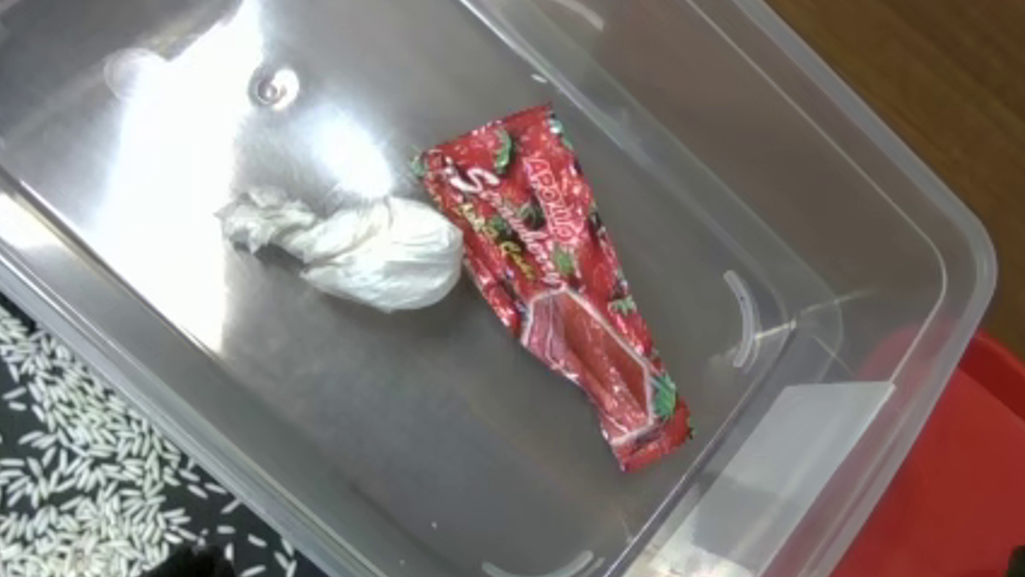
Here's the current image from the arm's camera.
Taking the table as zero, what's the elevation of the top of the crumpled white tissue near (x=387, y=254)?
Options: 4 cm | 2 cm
4 cm
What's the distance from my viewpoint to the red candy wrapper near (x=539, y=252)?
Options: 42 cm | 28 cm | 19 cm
28 cm
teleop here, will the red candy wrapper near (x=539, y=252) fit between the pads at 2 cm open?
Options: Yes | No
No
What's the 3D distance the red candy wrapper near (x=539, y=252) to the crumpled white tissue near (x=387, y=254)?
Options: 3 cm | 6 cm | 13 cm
6 cm
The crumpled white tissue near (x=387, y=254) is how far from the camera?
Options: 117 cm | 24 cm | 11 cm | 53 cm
24 cm
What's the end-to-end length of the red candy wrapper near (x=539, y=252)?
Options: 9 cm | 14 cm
14 cm
